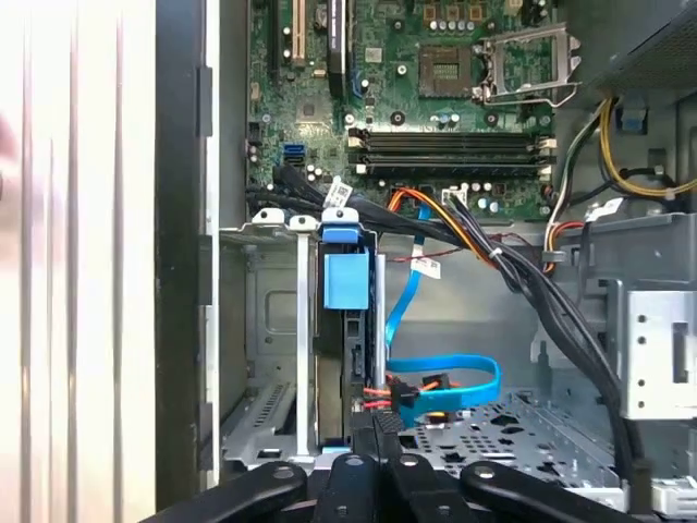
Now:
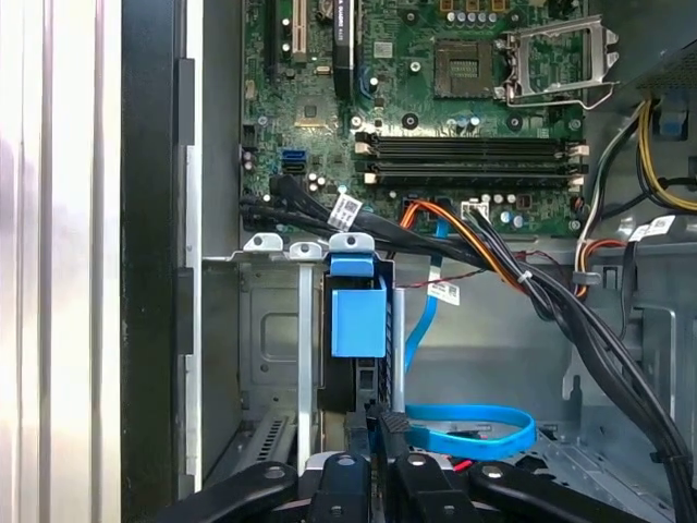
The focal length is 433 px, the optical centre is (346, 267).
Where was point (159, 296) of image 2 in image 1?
[185, 258]
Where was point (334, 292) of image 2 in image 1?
[326, 256]
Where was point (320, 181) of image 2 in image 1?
[317, 172]
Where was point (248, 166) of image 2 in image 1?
[254, 158]
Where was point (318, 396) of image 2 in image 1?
[313, 344]
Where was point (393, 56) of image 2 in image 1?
[383, 60]
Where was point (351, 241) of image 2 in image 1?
[339, 214]
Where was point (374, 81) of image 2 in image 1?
[365, 83]
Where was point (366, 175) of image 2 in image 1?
[358, 166]
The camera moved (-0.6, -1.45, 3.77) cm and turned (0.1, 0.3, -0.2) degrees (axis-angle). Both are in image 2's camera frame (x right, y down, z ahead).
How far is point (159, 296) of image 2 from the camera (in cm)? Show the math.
Same point in image 1: (185, 258)
Lens distortion: small
Corrected for the turn = (185, 258) rotated by (-0.1, -0.3, 0.2) degrees = (182, 258)
Shift in y = 258 - 296 = -38 px
Pixels from centre = 258 - 267 = -9 px
Depth = (focal length × move down - pixels from centre × move ahead) / shift = (433 × (-1.45) - (-9) × 3.77) / (-38) = (-627.85 - (-33.93)) / (-38) = -593.92 / (-38) = 15.6 cm
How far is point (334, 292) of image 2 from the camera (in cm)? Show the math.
Same point in image 1: (326, 256)
Lens distortion: small
Corrected for the turn = (326, 256) rotated by (-0.1, -0.3, 0.2) degrees = (324, 257)
Shift in y = 257 - 292 = -35 px
Pixels from centre = 257 - 267 = -10 px
Depth = (focal length × move down - pixels from centre × move ahead) / shift = (433 × (-1.45) - (-10) × 3.77) / (-35) = (-627.85 - (-37.7)) / (-35) = -590.15 / (-35) = 16.9 cm
